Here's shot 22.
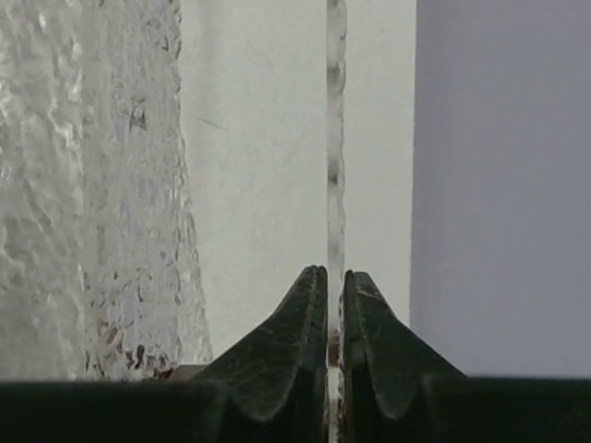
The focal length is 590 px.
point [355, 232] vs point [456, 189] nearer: Point [355, 232].
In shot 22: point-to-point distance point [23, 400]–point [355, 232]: 424 mm.
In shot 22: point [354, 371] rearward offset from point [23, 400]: 53 mm.
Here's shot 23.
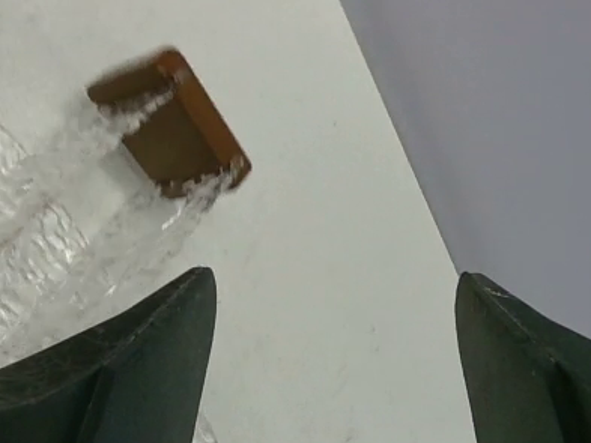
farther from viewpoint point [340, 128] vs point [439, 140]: Point [439, 140].
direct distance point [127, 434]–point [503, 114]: 554 mm.
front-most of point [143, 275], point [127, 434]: Point [127, 434].
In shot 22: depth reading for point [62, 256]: 198 mm.
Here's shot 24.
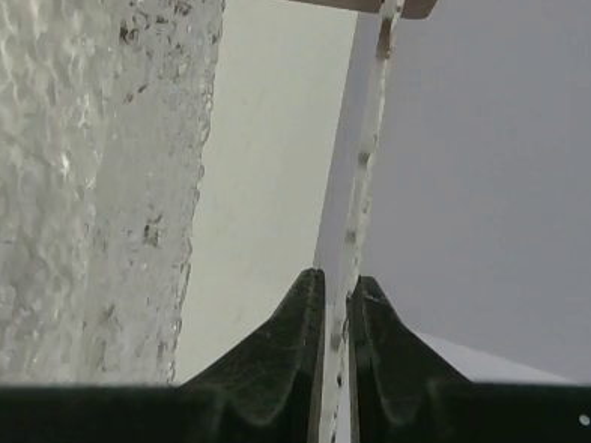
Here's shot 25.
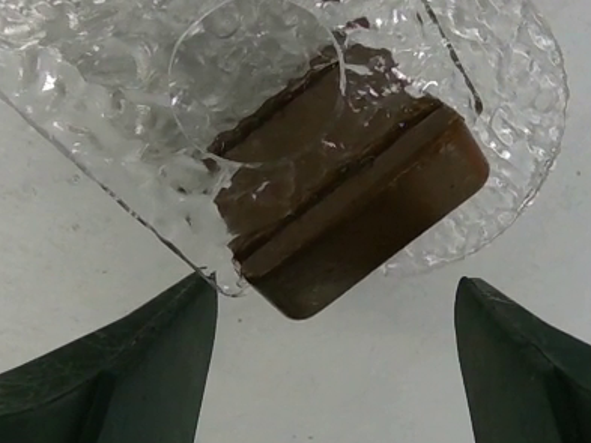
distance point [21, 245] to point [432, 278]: 157 mm.
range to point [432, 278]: 251 mm.
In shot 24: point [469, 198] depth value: 657 mm.
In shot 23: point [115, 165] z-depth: 348 mm.
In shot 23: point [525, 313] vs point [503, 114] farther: Point [503, 114].
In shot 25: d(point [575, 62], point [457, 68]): 50 mm.
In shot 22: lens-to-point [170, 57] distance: 232 mm.
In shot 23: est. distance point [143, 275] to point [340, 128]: 240 mm.
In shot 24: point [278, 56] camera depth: 324 mm.
